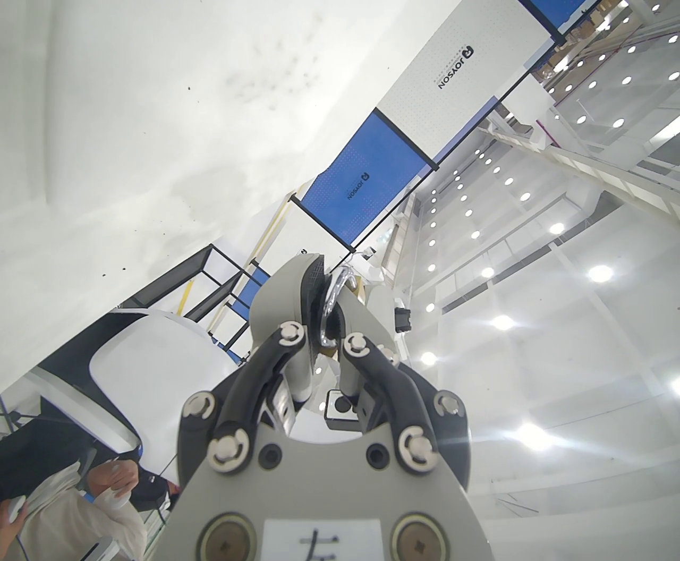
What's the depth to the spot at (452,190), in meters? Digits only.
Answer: 12.61
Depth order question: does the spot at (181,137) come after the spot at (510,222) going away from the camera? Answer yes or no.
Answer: no
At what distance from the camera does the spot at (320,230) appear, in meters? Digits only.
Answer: 3.88
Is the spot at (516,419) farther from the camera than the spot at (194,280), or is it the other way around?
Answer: spot at (516,419)
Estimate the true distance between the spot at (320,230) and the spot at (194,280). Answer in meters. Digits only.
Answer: 1.90
